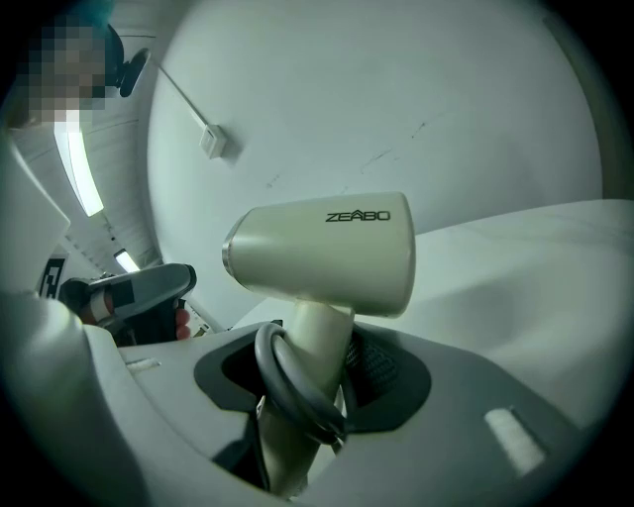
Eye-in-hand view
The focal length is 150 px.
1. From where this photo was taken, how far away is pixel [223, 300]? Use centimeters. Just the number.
115.7
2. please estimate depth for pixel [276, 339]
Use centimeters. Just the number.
7.9
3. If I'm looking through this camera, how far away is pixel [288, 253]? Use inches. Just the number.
3.4
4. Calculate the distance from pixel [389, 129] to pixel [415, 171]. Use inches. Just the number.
3.8
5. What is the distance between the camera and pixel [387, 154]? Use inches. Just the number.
9.8
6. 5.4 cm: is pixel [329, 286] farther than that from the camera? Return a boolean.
true
